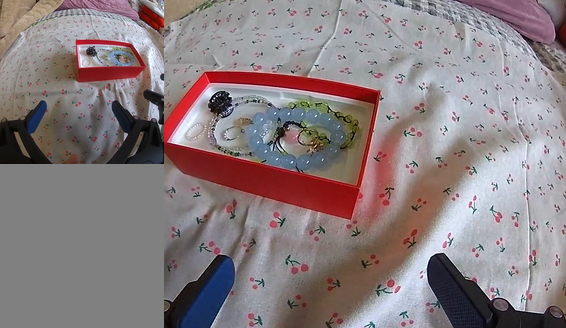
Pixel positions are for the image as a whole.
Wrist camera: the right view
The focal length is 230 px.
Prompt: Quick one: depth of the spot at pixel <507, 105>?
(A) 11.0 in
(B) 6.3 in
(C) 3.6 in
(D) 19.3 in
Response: A

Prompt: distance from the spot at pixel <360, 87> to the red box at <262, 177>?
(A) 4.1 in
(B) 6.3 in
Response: A

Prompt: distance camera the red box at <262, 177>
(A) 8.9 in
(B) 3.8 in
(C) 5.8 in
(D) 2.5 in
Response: C

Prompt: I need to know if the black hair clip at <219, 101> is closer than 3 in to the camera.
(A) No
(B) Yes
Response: A

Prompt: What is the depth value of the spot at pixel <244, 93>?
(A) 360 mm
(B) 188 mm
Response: B

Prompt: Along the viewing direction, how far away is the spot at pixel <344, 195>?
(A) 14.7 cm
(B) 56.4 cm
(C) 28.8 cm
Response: A

